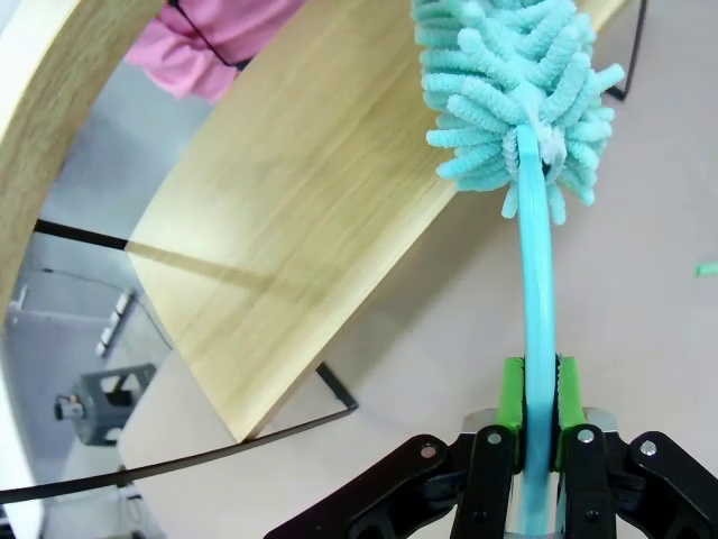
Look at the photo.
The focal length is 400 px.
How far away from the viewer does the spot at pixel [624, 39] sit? Close to 0.337 m.
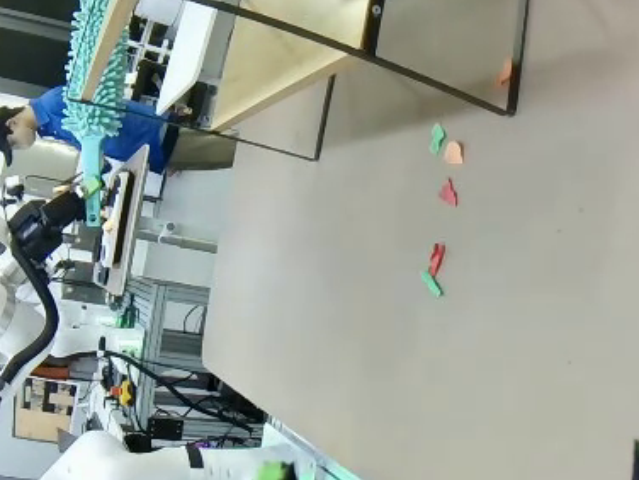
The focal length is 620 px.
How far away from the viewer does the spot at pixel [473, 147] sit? Close to 0.563 m.
